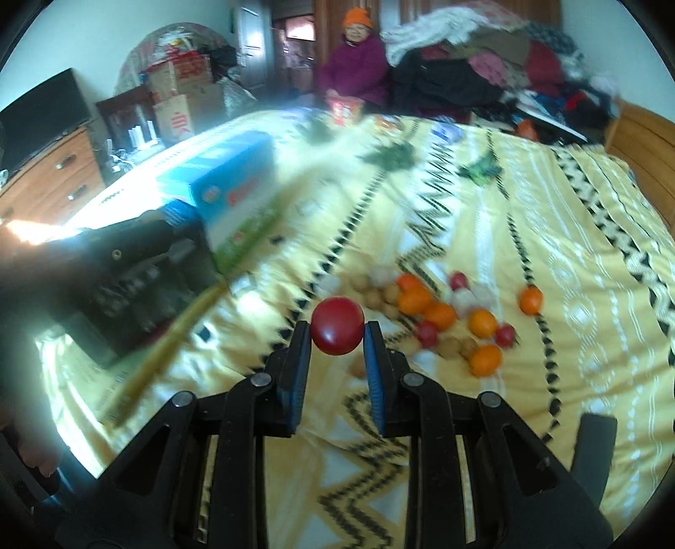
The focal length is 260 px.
camera-to-red fruit at [338, 325] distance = 11 cm.
the yellow patterned bedspread at [549, 237] z distance from camera = 39 cm.
the surface at [316, 377] distance to camera = 24 cm.
depth of the surface at [470, 127] = 93 cm.
the surface at [426, 387] range from camera = 7 cm.
lens-to-surface at [228, 405] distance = 6 cm.
farther object (the surface at [254, 308] | the surface at [307, 111]) = The surface at [307, 111].
estimated 3D distance, the yellow patterned bedspread at [549, 237] to the red fruit at [338, 325] = 52 cm.
